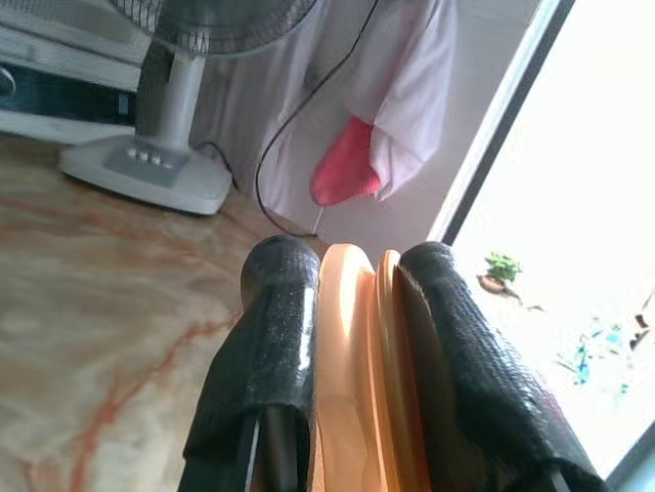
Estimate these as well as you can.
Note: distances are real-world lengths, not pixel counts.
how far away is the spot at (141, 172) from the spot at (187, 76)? 7.1 inches.
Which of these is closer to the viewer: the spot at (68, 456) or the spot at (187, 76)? The spot at (68, 456).
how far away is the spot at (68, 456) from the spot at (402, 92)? 23.8 inches.
